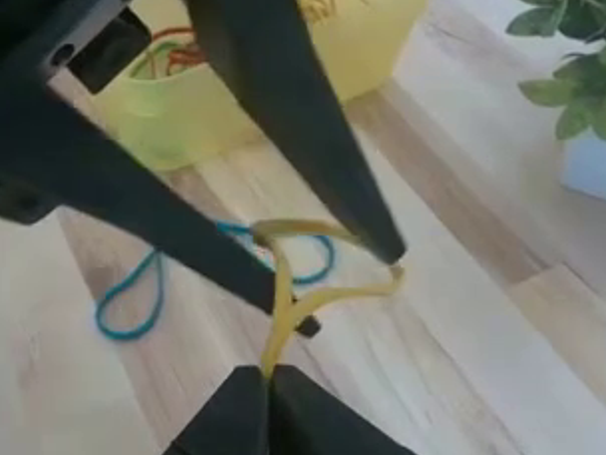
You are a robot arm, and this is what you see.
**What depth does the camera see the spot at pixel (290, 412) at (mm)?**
It's 86 mm away.

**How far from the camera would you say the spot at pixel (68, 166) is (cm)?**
I'd estimate 12 cm.

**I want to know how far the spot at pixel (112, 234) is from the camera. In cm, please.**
Around 31 cm.

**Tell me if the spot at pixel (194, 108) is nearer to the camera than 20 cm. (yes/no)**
No

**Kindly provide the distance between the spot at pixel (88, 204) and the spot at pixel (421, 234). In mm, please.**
About 239 mm.

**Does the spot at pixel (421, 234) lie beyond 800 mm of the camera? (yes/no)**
No

